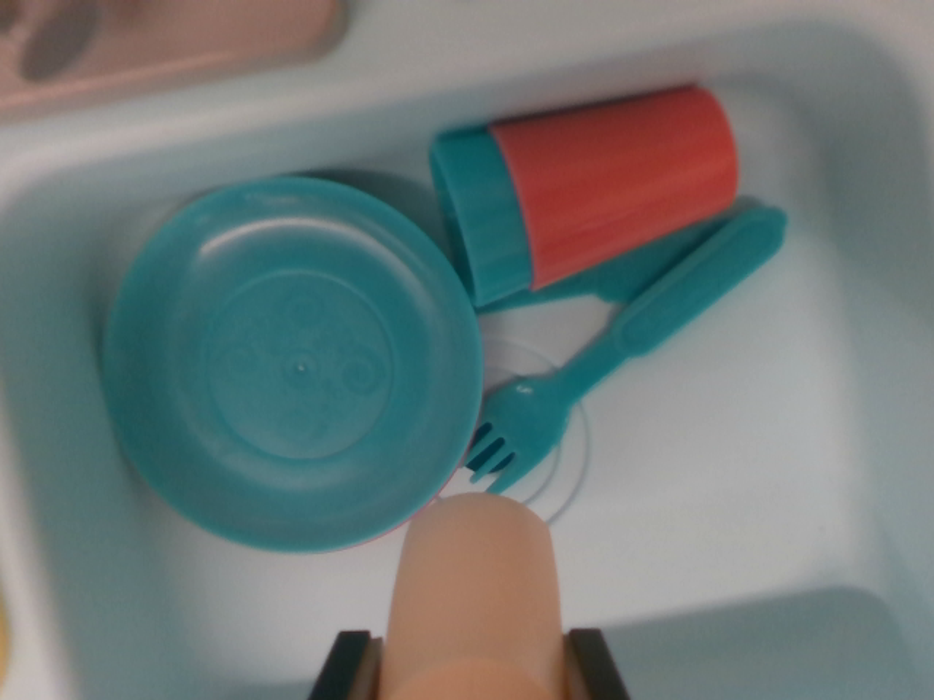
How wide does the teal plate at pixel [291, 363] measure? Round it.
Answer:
10 cm
